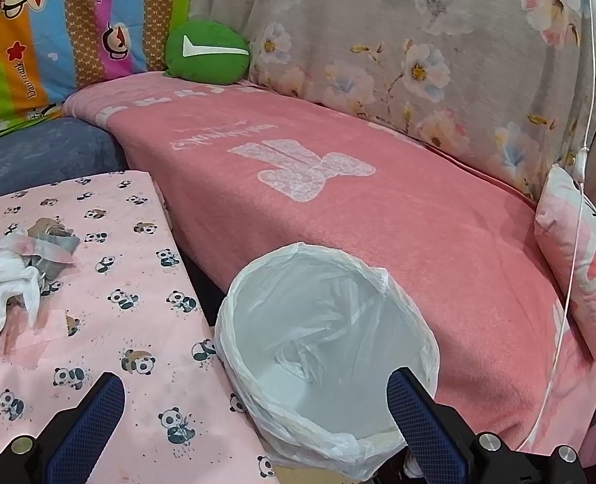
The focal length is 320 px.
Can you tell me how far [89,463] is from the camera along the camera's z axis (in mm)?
64

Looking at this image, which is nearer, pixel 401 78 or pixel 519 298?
pixel 519 298

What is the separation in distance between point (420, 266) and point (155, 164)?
550 millimetres

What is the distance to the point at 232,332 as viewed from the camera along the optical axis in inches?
10.94

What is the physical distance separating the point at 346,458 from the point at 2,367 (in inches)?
13.99

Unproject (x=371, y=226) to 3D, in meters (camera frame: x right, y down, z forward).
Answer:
(0.113, -0.025, 0.490)

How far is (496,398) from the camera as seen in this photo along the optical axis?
327mm

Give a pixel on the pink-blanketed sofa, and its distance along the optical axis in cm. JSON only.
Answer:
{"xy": [360, 207], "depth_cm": 53.1}

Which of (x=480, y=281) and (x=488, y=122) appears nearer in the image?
(x=480, y=281)

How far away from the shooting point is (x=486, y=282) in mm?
448

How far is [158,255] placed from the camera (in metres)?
0.402

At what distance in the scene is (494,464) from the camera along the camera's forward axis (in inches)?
2.18

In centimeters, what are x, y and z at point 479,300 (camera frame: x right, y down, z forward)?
(26.4, 7.3, 41.1)

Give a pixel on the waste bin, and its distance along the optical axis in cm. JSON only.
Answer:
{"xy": [327, 353], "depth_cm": 49.1}

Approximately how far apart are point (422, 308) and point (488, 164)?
68.8 centimetres

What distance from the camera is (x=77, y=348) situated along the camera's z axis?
0.866 ft

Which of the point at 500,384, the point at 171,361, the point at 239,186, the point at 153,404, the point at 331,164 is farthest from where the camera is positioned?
the point at 331,164

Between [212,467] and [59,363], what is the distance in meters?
0.188

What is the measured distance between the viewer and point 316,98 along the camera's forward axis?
112.7 centimetres
